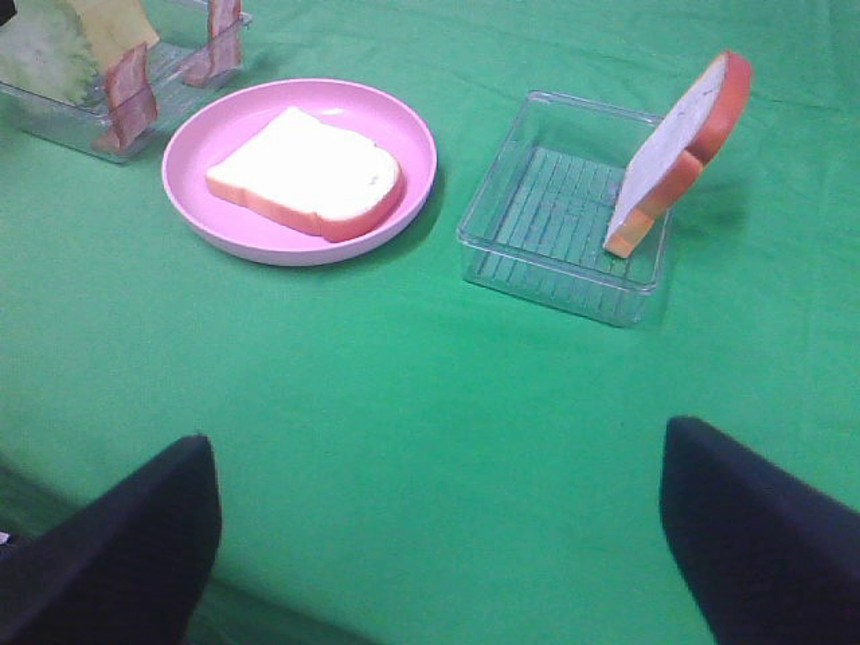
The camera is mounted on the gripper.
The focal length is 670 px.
Where's the orange crust near column 723, row 114 relative to the claw, left or right?
Answer:
right
how far forward along the gripper's axis is the orange crust near column 723, row 114 relative to the finger tips
Round it.
Answer:
roughly 0.32 metres
